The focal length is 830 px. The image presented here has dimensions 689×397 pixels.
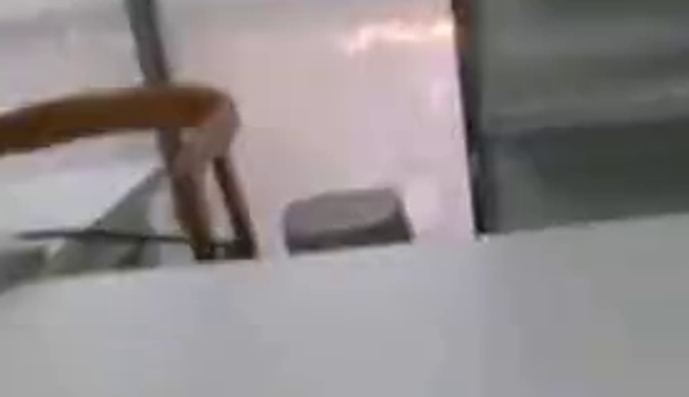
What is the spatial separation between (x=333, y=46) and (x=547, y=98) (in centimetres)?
68.5

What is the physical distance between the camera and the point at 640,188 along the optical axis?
1.61 meters

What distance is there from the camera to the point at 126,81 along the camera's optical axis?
1.99m

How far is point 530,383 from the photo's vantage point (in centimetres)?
40.0

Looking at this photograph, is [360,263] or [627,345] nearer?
[627,345]

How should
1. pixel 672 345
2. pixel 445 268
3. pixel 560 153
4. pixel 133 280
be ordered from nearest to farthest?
pixel 672 345 < pixel 445 268 < pixel 133 280 < pixel 560 153

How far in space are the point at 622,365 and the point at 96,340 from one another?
32.9cm

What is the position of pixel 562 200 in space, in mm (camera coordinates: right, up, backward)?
(447, -5, -1642)

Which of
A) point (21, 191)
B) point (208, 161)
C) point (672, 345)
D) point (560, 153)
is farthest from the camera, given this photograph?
point (560, 153)

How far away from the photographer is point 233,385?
454 mm

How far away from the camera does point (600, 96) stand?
1.28 m

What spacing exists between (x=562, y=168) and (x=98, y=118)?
3.176 ft

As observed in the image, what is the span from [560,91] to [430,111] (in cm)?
54.0

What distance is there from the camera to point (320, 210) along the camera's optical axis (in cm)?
174.3

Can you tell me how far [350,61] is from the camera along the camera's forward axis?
187.1cm

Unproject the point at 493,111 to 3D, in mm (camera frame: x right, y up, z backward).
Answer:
(237, 138, -1294)

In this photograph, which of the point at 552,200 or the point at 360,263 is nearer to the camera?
the point at 360,263

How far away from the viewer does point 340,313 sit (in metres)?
0.52

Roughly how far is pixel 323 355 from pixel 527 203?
1250 millimetres

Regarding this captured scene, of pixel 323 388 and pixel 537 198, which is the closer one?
pixel 323 388

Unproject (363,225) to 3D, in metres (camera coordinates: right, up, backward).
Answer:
(0.042, -0.055, -1.623)

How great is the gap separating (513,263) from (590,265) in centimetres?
5.3

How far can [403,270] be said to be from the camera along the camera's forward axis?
0.57 m
